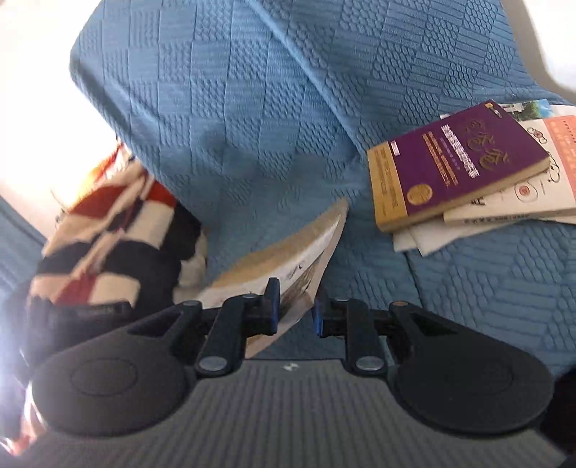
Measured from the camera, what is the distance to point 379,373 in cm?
5.4

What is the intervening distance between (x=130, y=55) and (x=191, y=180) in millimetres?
261

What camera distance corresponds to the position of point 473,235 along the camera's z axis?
22.4 cm

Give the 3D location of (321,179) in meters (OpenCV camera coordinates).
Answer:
(0.049, -0.071, 0.433)

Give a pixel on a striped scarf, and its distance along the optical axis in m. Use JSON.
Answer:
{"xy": [108, 234], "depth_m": 0.456}

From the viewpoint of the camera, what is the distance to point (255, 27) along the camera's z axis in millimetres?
289

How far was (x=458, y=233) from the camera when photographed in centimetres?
23.5

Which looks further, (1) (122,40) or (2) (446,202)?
(1) (122,40)

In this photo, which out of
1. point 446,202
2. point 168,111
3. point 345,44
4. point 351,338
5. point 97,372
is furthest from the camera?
point 168,111

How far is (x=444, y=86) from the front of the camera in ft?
1.02

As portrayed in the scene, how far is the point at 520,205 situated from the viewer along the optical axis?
18.7 centimetres

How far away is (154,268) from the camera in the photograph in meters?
0.43

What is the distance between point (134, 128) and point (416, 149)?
1.500 ft

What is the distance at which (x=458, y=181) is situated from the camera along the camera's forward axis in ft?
0.78

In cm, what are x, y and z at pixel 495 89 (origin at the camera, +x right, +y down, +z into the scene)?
(31.2, -20.5, 28.5)

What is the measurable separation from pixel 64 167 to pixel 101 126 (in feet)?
2.07

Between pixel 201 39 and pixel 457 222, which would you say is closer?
pixel 457 222

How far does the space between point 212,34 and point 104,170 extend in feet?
4.12
